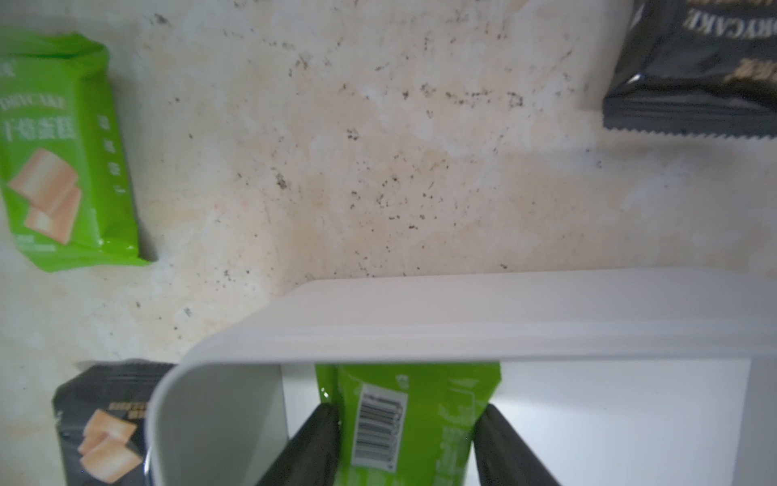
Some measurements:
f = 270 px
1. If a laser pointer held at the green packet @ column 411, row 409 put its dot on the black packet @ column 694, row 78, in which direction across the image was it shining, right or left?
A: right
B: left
A: right
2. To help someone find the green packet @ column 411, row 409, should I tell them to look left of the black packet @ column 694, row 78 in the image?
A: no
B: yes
B: yes
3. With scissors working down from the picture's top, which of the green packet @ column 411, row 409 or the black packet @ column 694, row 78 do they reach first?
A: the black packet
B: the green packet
A: the black packet
